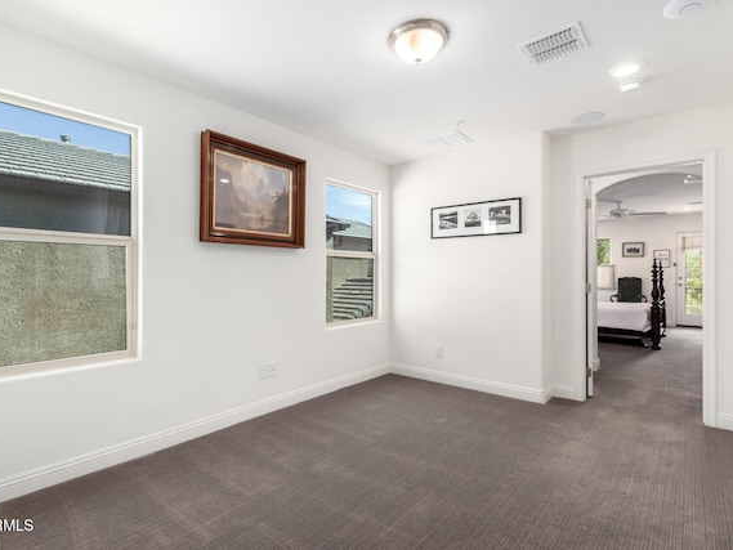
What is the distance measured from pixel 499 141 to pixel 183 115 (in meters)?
2.88

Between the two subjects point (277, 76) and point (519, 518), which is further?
point (277, 76)

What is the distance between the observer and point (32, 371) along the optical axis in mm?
2210

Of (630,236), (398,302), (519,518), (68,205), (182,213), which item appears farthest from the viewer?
(630,236)

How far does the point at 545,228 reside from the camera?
3831 mm

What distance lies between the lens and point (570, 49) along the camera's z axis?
2.36 metres

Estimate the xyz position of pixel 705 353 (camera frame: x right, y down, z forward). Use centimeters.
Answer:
(266, 62, 322)

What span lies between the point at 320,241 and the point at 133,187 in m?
1.74

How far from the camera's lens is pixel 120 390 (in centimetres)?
248

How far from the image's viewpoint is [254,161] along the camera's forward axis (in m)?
3.25

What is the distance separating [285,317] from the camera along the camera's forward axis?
141 inches

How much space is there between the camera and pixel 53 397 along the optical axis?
2.21 metres

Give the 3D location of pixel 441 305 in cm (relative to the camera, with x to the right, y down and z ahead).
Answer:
(82, 34, 441)

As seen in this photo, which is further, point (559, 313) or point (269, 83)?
point (559, 313)

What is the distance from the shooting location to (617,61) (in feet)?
8.19

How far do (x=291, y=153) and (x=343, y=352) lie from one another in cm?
205

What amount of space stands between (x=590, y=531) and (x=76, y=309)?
3.04 meters

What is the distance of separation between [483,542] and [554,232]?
9.73 ft

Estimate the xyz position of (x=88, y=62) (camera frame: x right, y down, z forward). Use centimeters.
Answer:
(-170, -130, 237)

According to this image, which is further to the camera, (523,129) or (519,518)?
(523,129)

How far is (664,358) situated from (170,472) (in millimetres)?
6333

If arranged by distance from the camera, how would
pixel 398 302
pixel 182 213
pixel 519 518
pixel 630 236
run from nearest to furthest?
pixel 519 518, pixel 182 213, pixel 398 302, pixel 630 236

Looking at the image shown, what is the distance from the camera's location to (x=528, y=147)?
3.81 m
